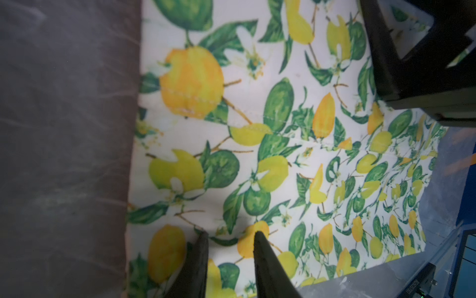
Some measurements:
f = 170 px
[request] Do I correct left or right to get aligned with the cloth at 273,147?
A) right
B) left
[reply] A)
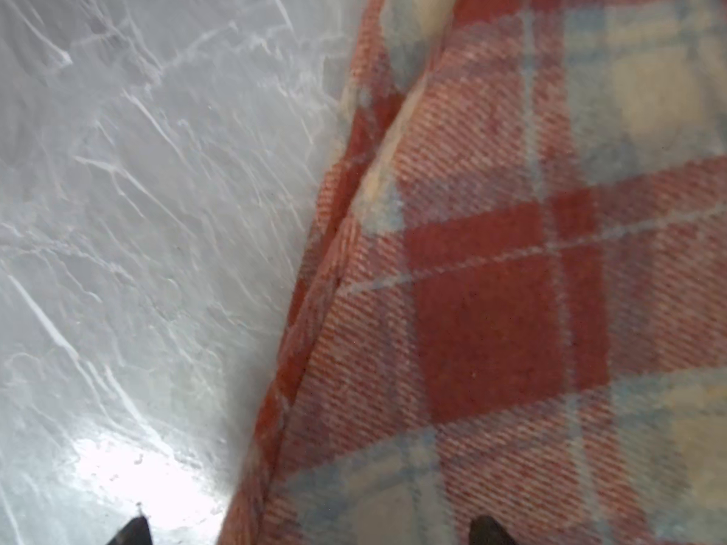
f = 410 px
[request] Do I correct left or right to get aligned with the plaid cloth at 594,344?
A) left
B) right
[reply] B)
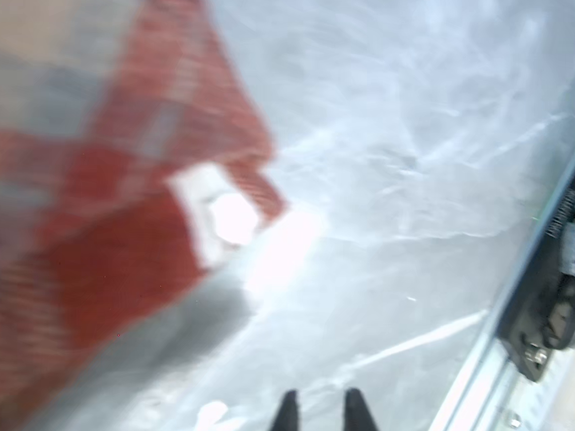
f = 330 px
[request] Do I correct left or right to get aligned with the plaid cloth at 48,86?
A) right
B) left
[reply] B)
